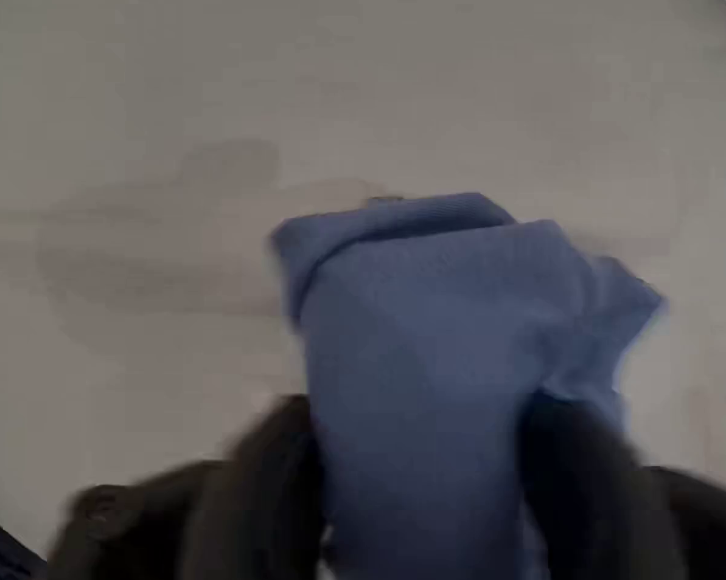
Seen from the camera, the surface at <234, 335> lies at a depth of 169 millimetres.
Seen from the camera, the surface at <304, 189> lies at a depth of 175 millimetres.
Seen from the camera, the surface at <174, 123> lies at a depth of 163 millimetres.
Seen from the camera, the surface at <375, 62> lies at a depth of 182 millimetres.
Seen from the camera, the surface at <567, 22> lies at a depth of 214 millimetres.
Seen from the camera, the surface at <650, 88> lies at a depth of 235 millimetres.
